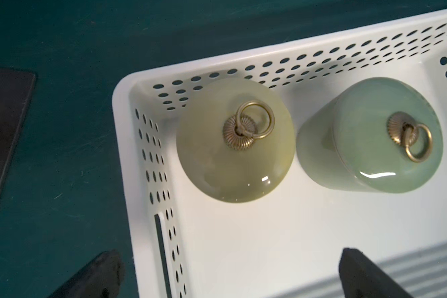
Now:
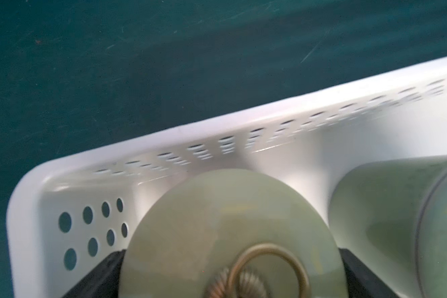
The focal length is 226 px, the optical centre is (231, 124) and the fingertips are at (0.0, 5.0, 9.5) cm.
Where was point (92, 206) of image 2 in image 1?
[146, 116]
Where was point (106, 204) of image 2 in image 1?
[151, 121]
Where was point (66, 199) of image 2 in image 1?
[138, 101]
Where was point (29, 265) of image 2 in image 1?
[127, 127]
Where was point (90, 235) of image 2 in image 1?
[146, 131]
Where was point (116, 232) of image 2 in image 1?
[155, 140]
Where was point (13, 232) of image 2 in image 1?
[117, 107]
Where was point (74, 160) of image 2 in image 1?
[148, 73]
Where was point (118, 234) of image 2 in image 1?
[156, 142]
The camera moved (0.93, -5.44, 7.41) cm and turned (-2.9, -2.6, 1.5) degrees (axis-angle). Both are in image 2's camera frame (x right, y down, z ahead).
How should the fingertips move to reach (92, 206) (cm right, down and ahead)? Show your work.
In image 1: (146, 116)
Lens distortion: small
With the camera's turn undone = (146, 116) rotated by (2.9, 2.6, -1.5) degrees = (157, 107)
Shift in y = 107 - 206 = -99 px
Pixels from centre = 107 - 124 = -17 px
Depth = (focal length * move down - pixels from centre * move ahead) / shift = (226 * (-5.44) - (-17) * 7.41) / (-99) = (-1229.44 - (-125.97)) / (-99) = -1103.47 / (-99) = 11.1 cm
Right of the camera ~ -6.8 cm
Down from the camera ~ 3.7 cm
Offset = (right, down, depth) - fingertips = (-6.8, 3.7, 11.1) - (0.0, 5.0, 9.5) = (-6.8, -1.3, 1.6) cm
Between the fingers? no
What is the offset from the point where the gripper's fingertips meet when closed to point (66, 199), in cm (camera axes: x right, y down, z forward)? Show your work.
In image 1: (138, 101)
Lens distortion: small
With the camera's turn undone = (138, 101) rotated by (2.9, 2.6, -1.5) degrees = (149, 92)
Shift in y = 92 - 199 = -107 px
Pixels from centre = 92 - 124 = -32 px
Depth = (focal length * move down - pixels from centre * move ahead) / shift = (226 * (-5.44) - (-32) * 7.41) / (-107) = (-1229.44 - (-237.12)) / (-107) = -992.32 / (-107) = 9.3 cm
Right of the camera ~ -6.8 cm
Down from the camera ~ 2.8 cm
Offset = (right, down, depth) - fingertips = (-6.8, 2.8, 9.3) - (0.0, 5.0, 9.5) = (-6.8, -2.2, -0.2) cm
Between the fingers? no
